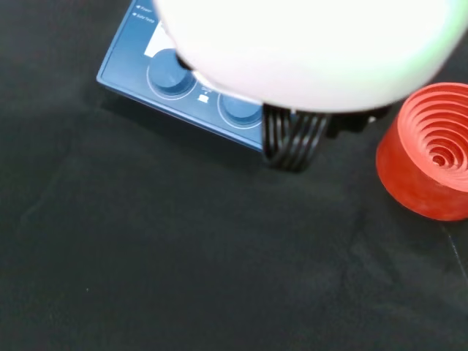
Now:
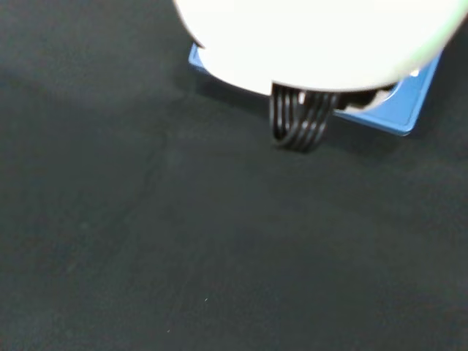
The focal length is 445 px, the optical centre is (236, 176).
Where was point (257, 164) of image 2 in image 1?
[147, 173]
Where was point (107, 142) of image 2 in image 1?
[14, 147]
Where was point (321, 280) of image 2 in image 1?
[189, 273]
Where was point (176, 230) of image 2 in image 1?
[68, 227]
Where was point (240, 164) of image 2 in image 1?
[132, 172]
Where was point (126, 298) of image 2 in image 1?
[14, 285]
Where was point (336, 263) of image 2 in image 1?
[204, 259]
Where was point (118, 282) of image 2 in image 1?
[9, 270]
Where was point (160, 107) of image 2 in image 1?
[66, 118]
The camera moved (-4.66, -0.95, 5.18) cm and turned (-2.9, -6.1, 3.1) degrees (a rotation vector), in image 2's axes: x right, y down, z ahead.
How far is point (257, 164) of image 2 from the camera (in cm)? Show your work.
Same point in image 1: (147, 173)
Lens distortion: small
Without the rotation = (147, 173) rotated by (2.9, 6.1, -3.1) degrees = (195, 154)
Parallax in x = 195 − 257 = -62 px
Pixels from centre = 195 − 236 = -41 px
Depth = (focal length × move right − pixels from centre × move ahead) / parallax = (445 × (-4.66) − (-41) × 5.18) / (-62) = (-2073.7 − (-212.38)) / (-62) = -1861.32 / (-62) = 30.0 cm
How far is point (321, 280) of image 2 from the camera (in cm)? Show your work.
Same point in image 1: (189, 273)
Lens distortion: small
Without the rotation = (189, 273) rotated by (2.9, 6.1, -3.1) degrees = (241, 250)
Parallax in x = 241 − 321 = -80 px
Pixels from centre = 241 − 236 = 5 px
Depth = (focal length × move right − pixels from centre × move ahead) / parallax = (445 × (-4.66) − 5 × 5.18) / (-80) = (-2073.7 − 25.9) / (-80) = -2099.6 / (-80) = 26.2 cm
